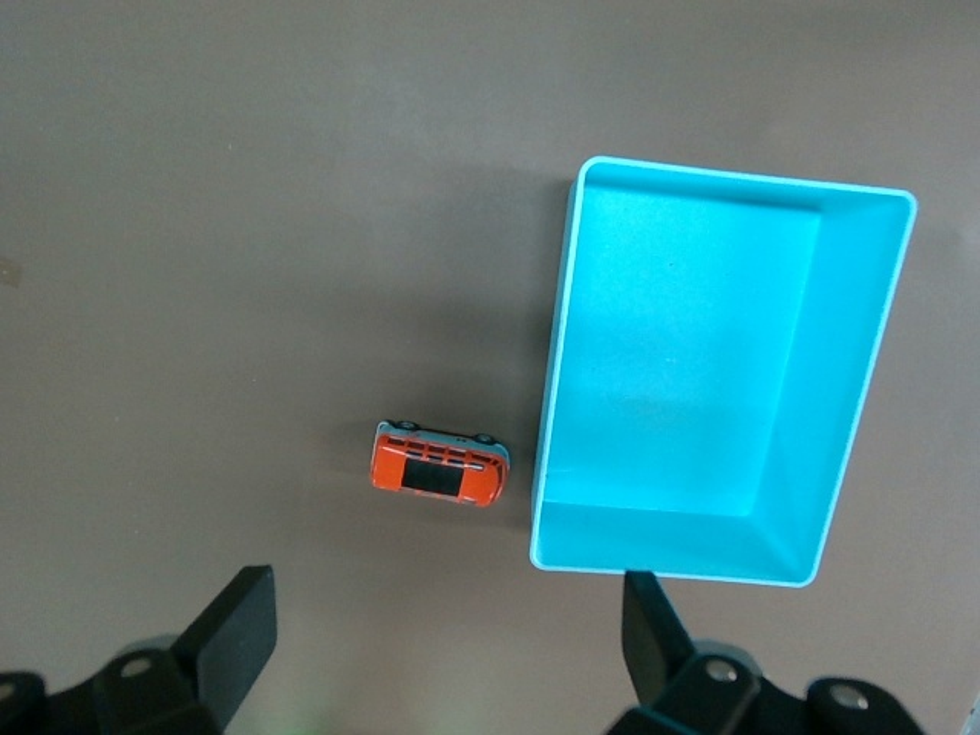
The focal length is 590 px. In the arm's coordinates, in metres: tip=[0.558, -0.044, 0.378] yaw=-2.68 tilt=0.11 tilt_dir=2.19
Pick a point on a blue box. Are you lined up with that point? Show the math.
Blue box: at (723, 305)
Where the gripper would land: (469, 340)
Gap right in the image ≈ 0.226 m
Gap up in the image ≈ 0.030 m
Image right, in the arm's axes = (cos(yaw), sin(yaw)) = (cos(-2.68), sin(-2.68)) = (-0.895, -0.445)
Image up, in the arm's axes = (-sin(yaw), cos(yaw)) = (0.445, -0.895)
Move = gap right × image right + gap up × image up = 0.226 × (-0.895, -0.445) + 0.030 × (0.445, -0.895) = (-0.189, -0.127) m
Goal = tip + move = (0.558, -0.044) + (-0.189, -0.127) = (0.369, -0.171) m
Distance to move = √((-0.189)² + (-0.127)²) = 0.228 m
Lined up (within 0.02 m)? 0.228 ≥ 0.02, so no
